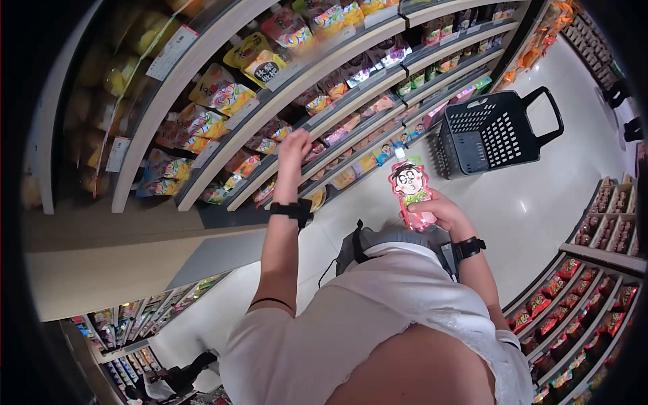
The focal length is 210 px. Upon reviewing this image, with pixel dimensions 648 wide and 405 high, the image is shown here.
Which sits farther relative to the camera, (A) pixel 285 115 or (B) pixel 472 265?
(A) pixel 285 115

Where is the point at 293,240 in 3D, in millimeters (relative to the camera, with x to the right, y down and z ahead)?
(-90, 71, 434)

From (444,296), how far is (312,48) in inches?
19.52

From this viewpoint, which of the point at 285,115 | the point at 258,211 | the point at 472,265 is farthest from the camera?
the point at 258,211

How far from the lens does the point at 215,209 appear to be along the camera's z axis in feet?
2.252

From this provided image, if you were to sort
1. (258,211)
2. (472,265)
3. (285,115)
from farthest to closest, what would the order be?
(258,211) > (285,115) > (472,265)

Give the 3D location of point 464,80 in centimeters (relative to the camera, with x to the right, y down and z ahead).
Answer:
(73.9, -72.8, 85.7)

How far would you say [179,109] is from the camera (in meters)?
0.280

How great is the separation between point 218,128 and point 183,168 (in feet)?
0.496

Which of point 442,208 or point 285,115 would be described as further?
point 285,115

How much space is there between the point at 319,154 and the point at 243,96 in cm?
47.5

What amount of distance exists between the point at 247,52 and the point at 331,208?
46.54 inches

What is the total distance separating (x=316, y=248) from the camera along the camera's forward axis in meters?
1.532

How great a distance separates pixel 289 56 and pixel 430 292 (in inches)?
19.21

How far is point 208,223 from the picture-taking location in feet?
2.279

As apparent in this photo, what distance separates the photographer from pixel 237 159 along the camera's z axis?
1.867 ft

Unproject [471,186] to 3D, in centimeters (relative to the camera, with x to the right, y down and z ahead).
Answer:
(92.2, -13.8, 119.4)

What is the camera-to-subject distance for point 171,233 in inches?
20.93

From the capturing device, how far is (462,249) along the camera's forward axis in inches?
14.28

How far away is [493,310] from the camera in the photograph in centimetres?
28.0

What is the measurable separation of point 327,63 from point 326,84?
0.469ft

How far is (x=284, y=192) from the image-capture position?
1.408ft
